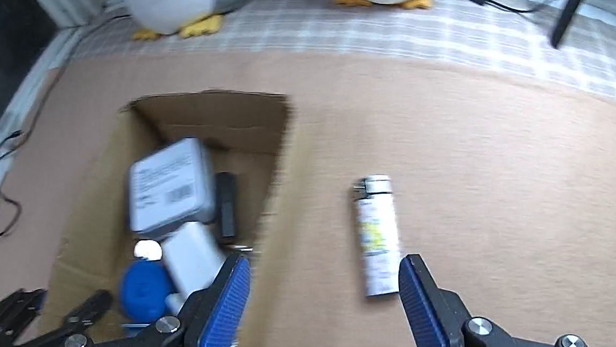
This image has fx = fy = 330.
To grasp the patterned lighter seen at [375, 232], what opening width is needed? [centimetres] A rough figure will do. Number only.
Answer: 3
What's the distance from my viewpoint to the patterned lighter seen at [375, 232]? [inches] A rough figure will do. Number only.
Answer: 8
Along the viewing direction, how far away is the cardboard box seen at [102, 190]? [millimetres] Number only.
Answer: 230
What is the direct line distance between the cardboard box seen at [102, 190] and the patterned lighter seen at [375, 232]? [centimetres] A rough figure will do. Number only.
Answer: 22
